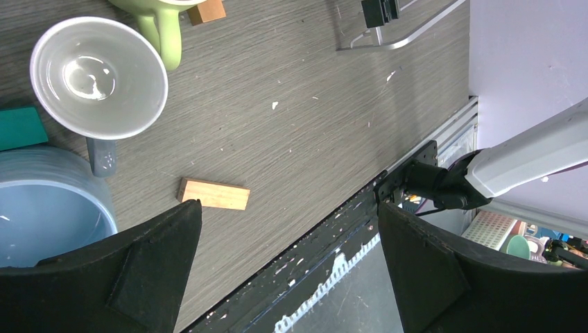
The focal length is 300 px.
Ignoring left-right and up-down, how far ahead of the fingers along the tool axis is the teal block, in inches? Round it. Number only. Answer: 3
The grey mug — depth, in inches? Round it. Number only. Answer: 9
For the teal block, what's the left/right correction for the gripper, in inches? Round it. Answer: 7 to the left
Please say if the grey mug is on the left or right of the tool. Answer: left
